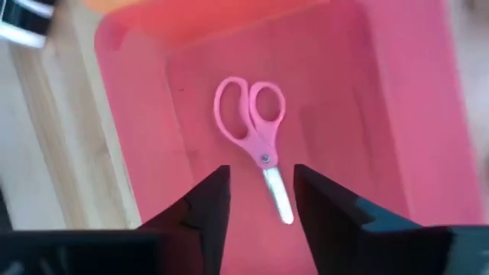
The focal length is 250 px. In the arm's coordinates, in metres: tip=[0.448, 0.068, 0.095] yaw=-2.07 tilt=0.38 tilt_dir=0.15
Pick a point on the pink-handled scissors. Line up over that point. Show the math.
Pink-handled scissors: at (257, 143)
Where the gripper would land: (284, 152)
Error right in the picture ≈ -0.020 m
Error up in the picture ≈ 0.007 m
Picture right, in the arm's axes = (cos(yaw), sin(yaw)) = (cos(-2.07), sin(-2.07)) = (-0.479, -0.878)
Picture up, in the arm's axes = (-sin(yaw), cos(yaw)) = (0.878, -0.479)
Move = error right · picture right + error up · picture up = -0.020 · (-0.479, -0.878) + 0.007 · (0.878, -0.479) = (0.016, 0.014) m
Target = tip + move = (0.448, 0.068) + (0.016, 0.014) = (0.464, 0.082) m
Length of the move = √(0.016² + 0.014²) = 0.021 m
Lined up to begin with (within 0.02 m)? 0.021 ≥ 0.02, so no
